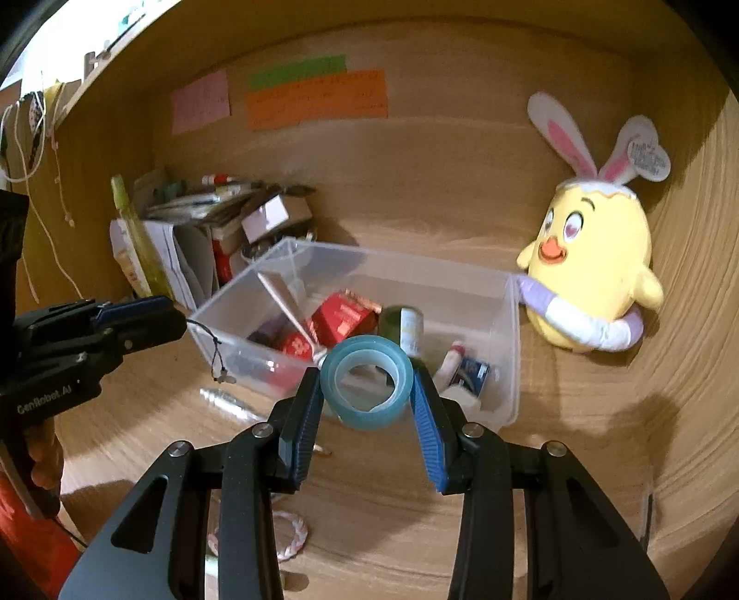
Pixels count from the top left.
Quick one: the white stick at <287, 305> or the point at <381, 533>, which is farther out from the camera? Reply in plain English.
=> Between the white stick at <287, 305> and the point at <381, 533>, the one that lies farther from the camera is the white stick at <287, 305>.
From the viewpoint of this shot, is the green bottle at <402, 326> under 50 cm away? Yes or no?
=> Yes
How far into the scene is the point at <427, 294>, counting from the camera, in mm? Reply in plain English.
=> From the lens, the point at <427, 294> is about 294 mm away.
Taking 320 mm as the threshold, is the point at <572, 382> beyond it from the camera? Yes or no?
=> No
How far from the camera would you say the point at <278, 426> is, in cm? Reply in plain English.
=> The z-distance from the camera to the point at <278, 426> is 7.8 cm.
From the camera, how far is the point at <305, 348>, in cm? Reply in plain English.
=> From where the picture was taken, the point at <305, 348> is about 27.1 cm away.
